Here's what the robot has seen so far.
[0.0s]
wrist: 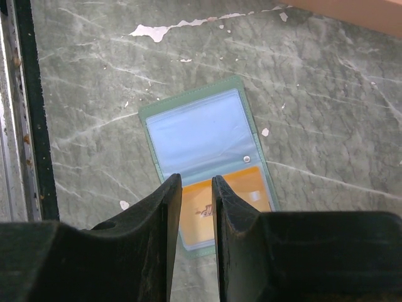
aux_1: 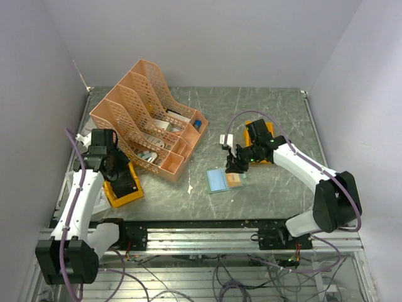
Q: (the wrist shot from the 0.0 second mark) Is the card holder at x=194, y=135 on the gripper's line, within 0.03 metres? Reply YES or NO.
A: NO
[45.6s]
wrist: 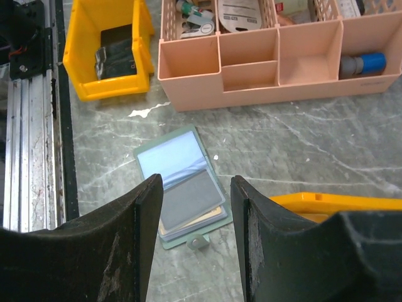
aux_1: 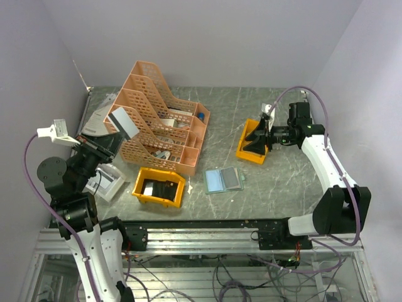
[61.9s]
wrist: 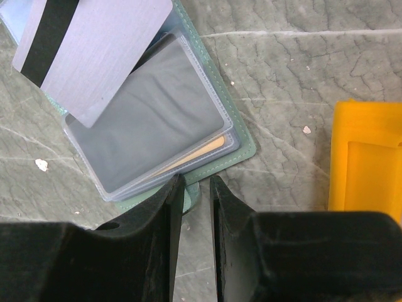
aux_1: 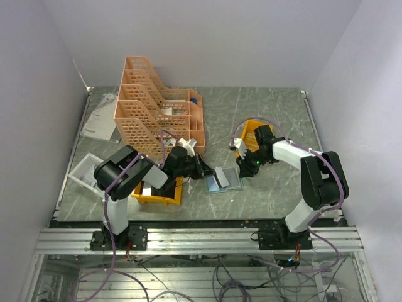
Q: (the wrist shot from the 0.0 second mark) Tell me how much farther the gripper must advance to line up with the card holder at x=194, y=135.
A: Looks like 0.079 metres.
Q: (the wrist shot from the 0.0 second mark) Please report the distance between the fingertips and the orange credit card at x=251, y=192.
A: I'd put it at 0.092 metres.
